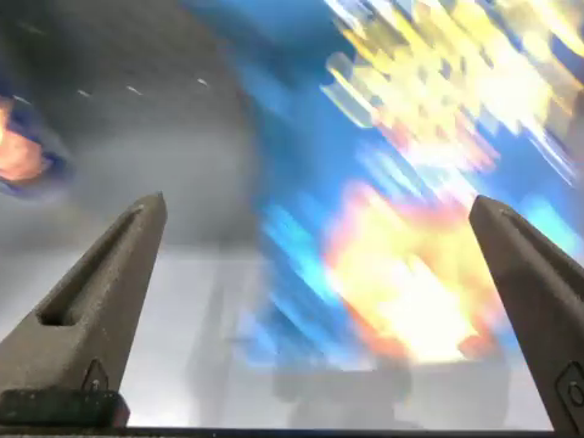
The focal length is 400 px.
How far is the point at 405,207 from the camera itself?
8.27 inches

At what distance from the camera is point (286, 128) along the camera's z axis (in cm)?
21.7

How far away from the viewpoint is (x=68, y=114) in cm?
39.2

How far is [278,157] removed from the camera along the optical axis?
0.719 feet

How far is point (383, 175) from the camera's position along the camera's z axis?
0.209 meters

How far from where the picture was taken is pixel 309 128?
0.699 feet

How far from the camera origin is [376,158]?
209mm

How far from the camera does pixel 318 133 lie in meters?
0.212
